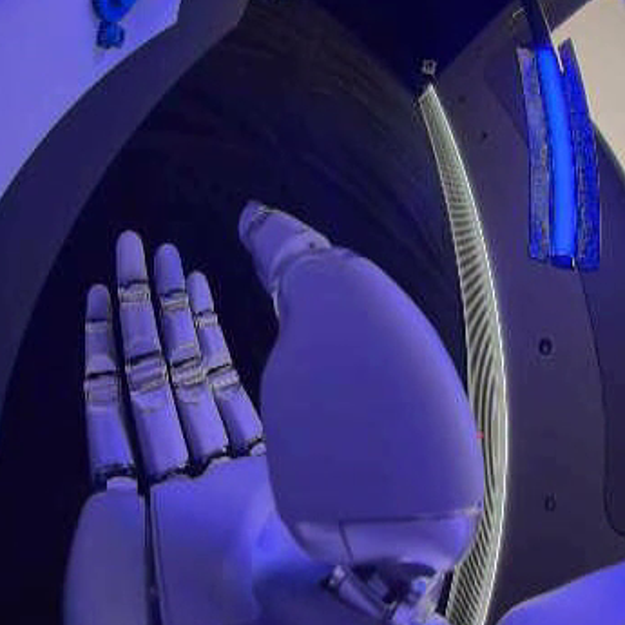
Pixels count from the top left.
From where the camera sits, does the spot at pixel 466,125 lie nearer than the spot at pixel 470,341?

No

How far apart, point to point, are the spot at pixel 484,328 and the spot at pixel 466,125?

154cm or so.

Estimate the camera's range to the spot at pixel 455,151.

Around 197cm.

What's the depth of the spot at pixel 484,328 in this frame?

160cm from the camera.

